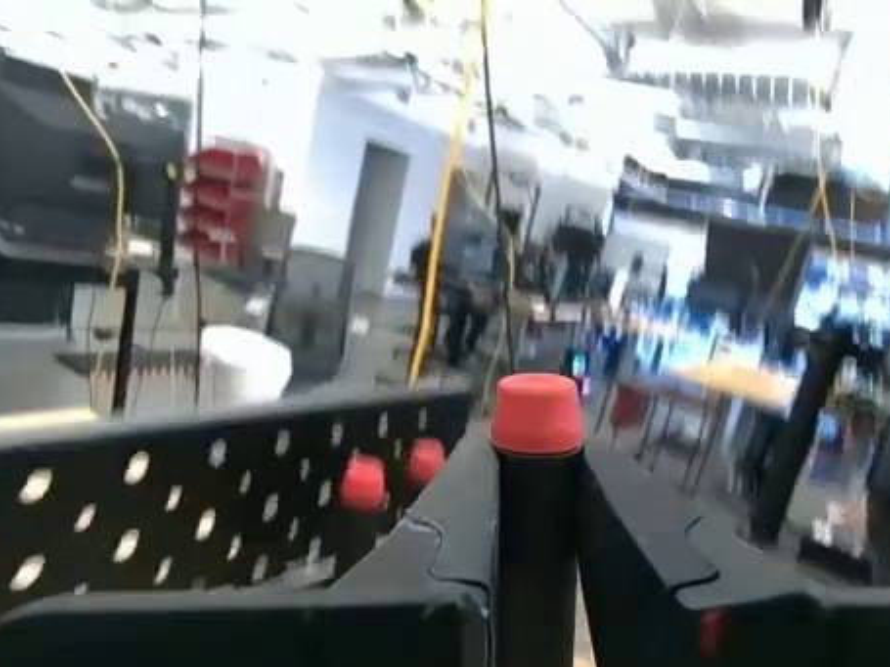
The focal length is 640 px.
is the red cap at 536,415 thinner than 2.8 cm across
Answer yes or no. Yes
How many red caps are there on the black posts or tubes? There are three red caps.
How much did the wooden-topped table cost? I can't tell what the table cost from the photo.
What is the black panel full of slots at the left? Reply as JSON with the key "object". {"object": "pegboard"}
